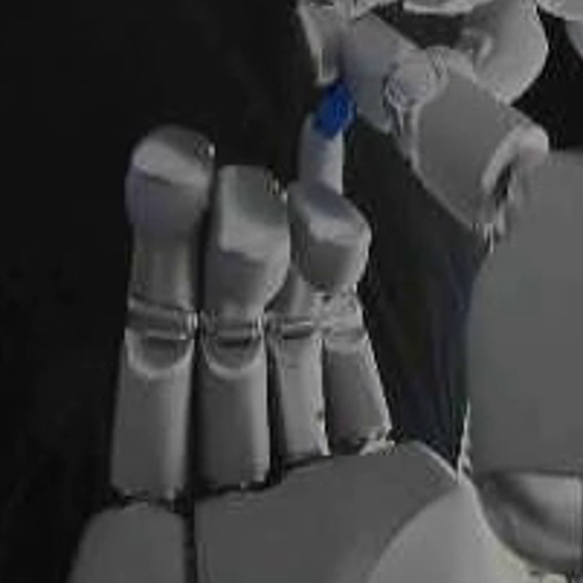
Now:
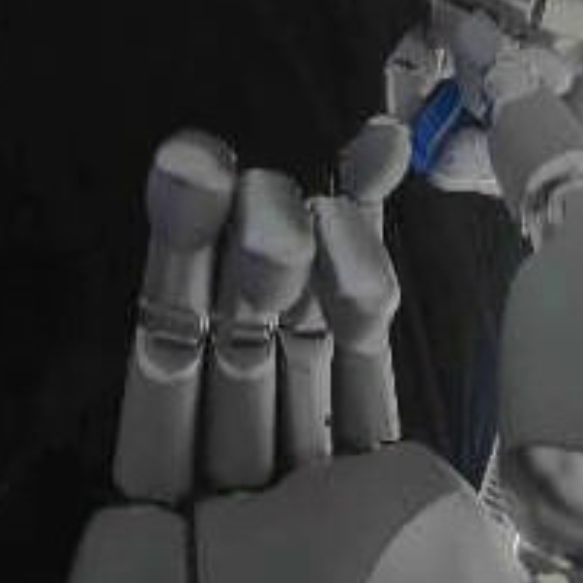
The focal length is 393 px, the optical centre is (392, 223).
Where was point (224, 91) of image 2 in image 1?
[148, 83]
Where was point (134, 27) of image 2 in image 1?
[49, 37]
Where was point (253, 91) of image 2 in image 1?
[177, 77]
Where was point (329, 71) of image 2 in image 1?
[252, 43]
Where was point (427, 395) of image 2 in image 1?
[394, 348]
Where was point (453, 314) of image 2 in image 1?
[408, 263]
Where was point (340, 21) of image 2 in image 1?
out of view
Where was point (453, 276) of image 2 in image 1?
[403, 226]
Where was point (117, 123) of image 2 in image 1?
[43, 138]
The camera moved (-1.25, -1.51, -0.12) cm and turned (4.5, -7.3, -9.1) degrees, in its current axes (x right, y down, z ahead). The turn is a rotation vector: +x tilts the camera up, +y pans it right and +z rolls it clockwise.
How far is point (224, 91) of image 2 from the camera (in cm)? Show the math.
Match in image 1: (148, 83)
Lens distortion: too large to triangulate
Depth by eye ≈ 69.3 cm
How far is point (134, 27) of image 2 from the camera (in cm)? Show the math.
Match in image 1: (49, 37)
Lens distortion: too large to triangulate
Depth by eye ≈ 53.8 cm
